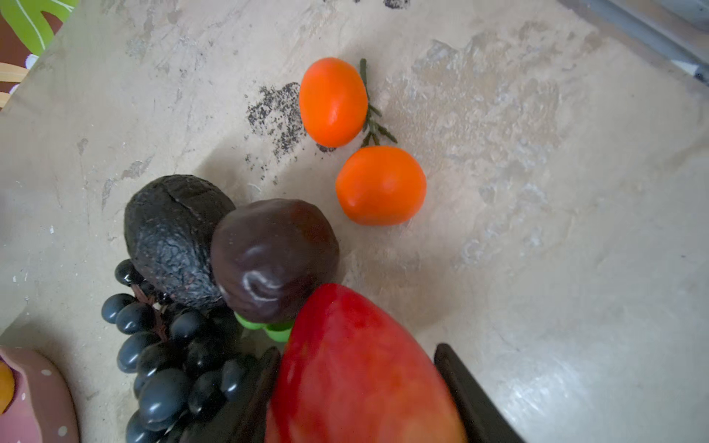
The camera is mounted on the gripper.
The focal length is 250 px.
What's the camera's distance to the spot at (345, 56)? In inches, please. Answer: 6.7 in.
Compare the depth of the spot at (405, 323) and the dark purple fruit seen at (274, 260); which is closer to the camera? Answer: The dark purple fruit seen at (274, 260).
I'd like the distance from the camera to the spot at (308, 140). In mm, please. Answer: 169 mm.
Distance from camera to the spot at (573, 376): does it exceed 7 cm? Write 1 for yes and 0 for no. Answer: 1
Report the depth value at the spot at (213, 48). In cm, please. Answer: 21.3 cm.
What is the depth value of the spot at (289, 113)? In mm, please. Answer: 177 mm.
